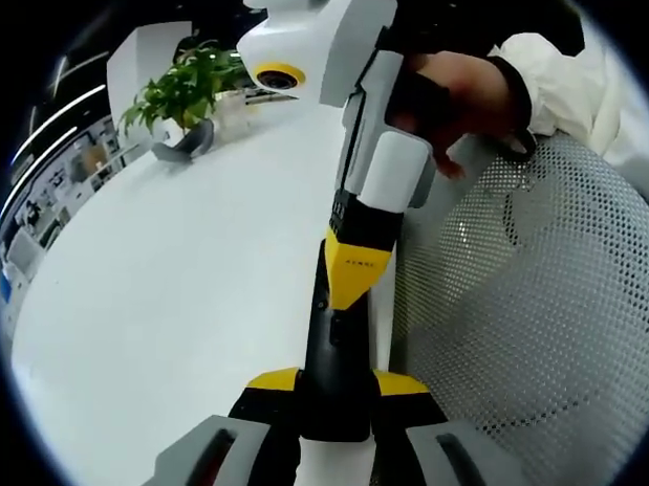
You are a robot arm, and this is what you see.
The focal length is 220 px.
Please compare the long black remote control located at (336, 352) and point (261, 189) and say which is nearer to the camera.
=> the long black remote control located at (336, 352)
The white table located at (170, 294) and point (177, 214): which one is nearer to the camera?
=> the white table located at (170, 294)
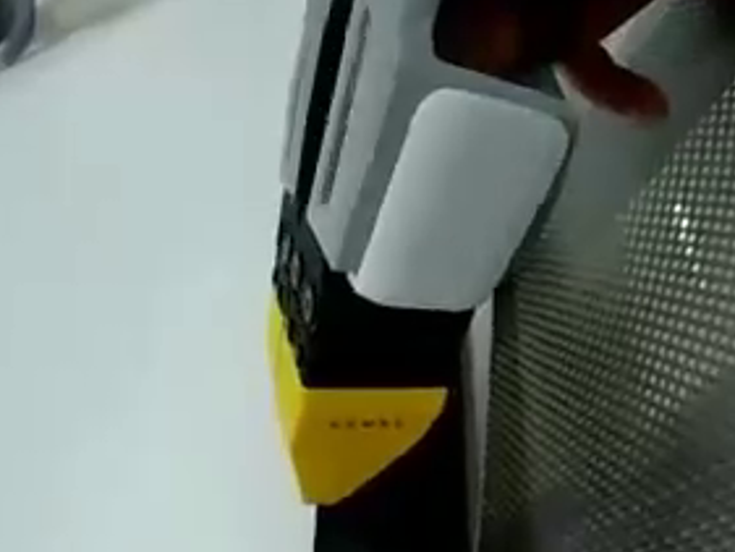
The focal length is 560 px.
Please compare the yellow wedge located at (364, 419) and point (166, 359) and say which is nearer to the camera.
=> the yellow wedge located at (364, 419)
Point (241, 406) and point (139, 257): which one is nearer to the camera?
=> point (241, 406)
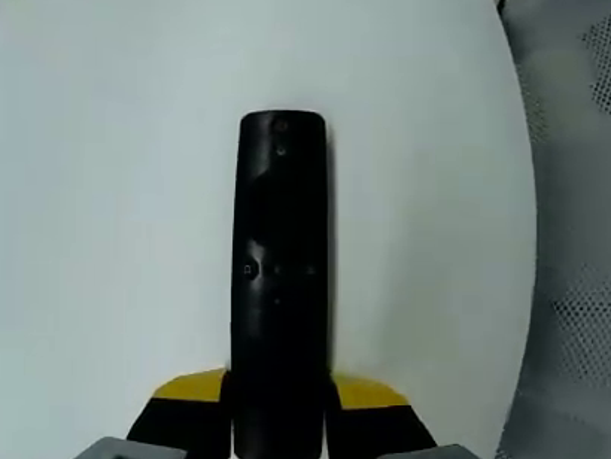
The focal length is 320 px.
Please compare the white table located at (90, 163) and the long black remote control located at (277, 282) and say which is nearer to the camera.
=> the long black remote control
